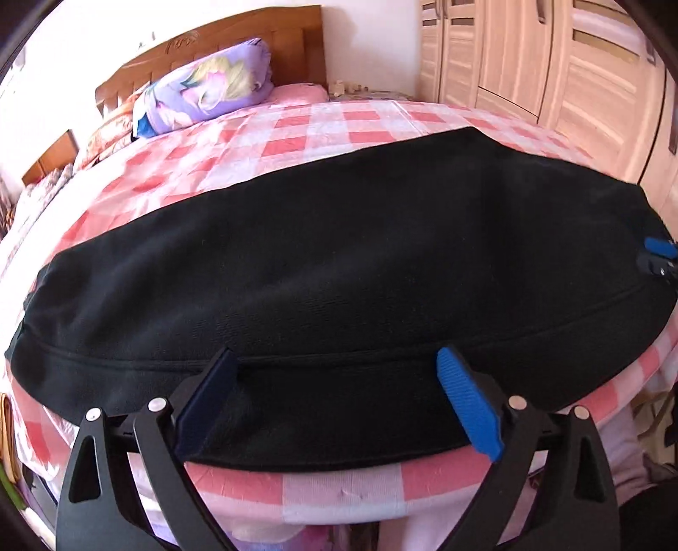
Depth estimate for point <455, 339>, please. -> Roughly 12 cm.
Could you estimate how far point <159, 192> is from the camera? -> Estimated at 28 cm.
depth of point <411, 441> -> 10 cm, roughly.
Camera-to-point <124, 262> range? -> Depth: 17 cm.
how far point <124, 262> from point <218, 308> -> That's roughly 12 cm.
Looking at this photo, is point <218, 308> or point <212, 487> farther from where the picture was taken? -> Point <218, 308>.
